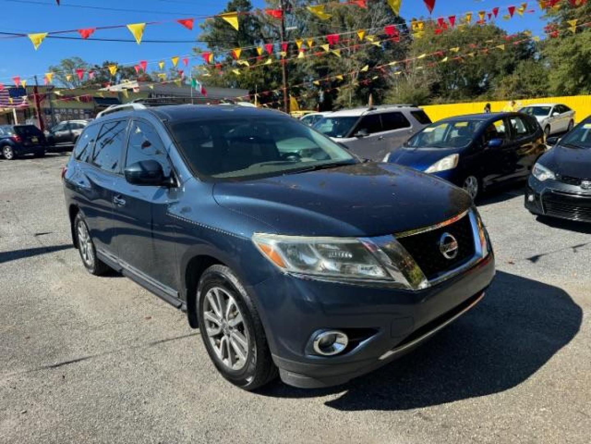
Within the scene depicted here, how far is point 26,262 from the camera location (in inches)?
233

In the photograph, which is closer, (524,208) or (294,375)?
(294,375)

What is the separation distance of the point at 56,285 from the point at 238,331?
3.15m

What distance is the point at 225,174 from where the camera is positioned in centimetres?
331

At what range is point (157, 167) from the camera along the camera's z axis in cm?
328

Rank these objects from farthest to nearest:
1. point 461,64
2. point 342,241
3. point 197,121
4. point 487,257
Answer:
point 461,64 > point 197,121 > point 487,257 > point 342,241

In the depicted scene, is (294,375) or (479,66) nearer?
(294,375)

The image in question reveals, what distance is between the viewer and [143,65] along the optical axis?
59.8 feet

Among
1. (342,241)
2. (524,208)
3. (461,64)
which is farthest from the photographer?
(461,64)

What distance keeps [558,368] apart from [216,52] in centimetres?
1677

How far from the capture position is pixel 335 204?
8.83 feet

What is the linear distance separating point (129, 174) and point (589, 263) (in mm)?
4501

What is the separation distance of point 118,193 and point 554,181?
5.25 m

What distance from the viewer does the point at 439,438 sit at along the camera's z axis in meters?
2.42

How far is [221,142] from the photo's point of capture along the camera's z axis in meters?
3.61

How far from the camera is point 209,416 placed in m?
2.73

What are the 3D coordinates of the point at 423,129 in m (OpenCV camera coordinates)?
(2.52, -1.82, 9.27)

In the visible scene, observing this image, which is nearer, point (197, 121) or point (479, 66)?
point (197, 121)

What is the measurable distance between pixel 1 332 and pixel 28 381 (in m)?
1.05

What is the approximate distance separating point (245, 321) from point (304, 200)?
77 centimetres

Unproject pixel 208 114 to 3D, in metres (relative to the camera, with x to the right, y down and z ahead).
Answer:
(-0.72, -0.89, 3.92)

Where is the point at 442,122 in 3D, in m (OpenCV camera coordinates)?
(2.80, -1.89, 8.95)

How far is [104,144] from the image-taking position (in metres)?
4.59
